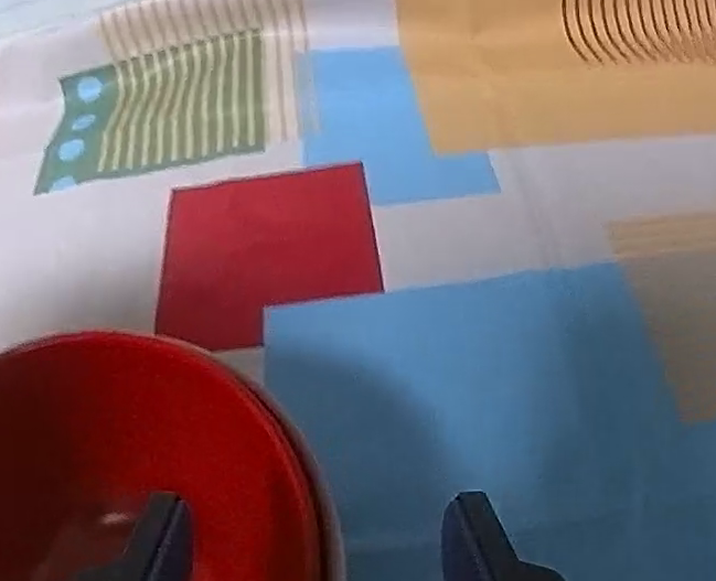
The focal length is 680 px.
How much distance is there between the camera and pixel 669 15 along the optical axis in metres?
0.388

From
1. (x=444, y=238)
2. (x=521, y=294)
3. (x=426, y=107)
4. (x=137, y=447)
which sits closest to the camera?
(x=137, y=447)

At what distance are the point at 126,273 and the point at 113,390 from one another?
0.446ft

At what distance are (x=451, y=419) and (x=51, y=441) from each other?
134 mm

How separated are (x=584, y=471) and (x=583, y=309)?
2.77 inches

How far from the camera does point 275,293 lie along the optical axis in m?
0.280

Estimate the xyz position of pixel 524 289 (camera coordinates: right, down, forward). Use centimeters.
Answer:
(6.7, -0.1, 26.9)

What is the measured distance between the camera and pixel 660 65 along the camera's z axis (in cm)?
36.7

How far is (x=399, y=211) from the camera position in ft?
0.999

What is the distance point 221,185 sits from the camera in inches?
12.92

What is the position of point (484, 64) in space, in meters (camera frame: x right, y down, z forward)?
(0.074, -0.131, 0.376)

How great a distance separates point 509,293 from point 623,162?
0.348 ft

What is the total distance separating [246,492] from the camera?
0.158 metres

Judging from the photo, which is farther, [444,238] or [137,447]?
[444,238]

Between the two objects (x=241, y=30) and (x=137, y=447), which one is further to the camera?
(x=241, y=30)

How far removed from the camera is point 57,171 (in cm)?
35.4

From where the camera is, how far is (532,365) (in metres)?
0.245

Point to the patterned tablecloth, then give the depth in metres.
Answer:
(584, 406), 0.232 metres
